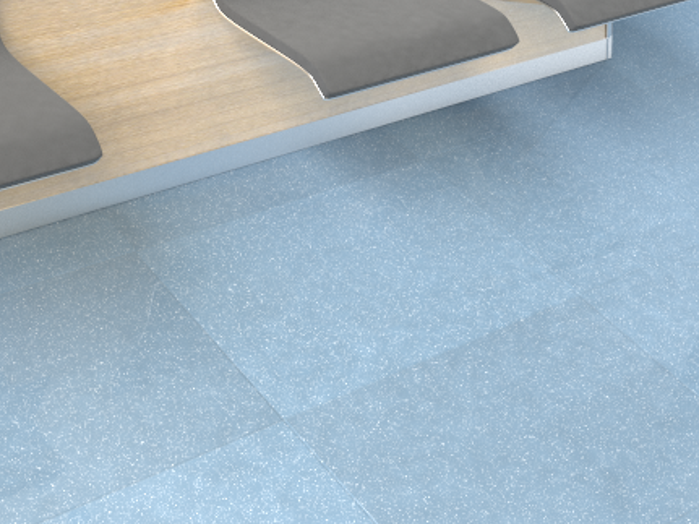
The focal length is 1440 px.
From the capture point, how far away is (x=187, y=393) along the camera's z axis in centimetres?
249

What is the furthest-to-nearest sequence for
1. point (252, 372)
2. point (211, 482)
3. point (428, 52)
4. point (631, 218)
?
point (631, 218) > point (428, 52) > point (252, 372) > point (211, 482)

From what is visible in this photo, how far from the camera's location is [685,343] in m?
2.85

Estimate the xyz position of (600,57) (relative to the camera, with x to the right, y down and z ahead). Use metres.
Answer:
(0.64, -0.52, 3.66)

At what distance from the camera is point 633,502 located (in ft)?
8.20

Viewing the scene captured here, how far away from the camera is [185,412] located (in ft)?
8.04

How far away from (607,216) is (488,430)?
2.50 ft

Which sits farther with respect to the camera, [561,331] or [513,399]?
[561,331]

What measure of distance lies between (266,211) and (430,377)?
1.72ft

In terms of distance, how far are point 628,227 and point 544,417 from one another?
66 centimetres

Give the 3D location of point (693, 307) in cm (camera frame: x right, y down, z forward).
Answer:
(69, 9, 295)

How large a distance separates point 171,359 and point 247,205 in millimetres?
490

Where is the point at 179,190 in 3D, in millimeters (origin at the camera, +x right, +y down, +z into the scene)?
(-347, -145, 2919)

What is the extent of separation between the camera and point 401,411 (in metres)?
2.56

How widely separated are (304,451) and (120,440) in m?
0.31

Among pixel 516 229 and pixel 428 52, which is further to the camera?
pixel 516 229

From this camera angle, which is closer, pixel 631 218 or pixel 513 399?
pixel 513 399

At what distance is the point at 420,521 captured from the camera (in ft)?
7.78

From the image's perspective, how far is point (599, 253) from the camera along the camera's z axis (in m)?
3.03

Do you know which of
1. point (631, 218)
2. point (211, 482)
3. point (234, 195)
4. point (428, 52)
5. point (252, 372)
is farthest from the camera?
point (631, 218)

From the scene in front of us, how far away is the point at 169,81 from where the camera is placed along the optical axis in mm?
2844

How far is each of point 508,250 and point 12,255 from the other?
1003mm

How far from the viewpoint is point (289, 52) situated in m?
2.66
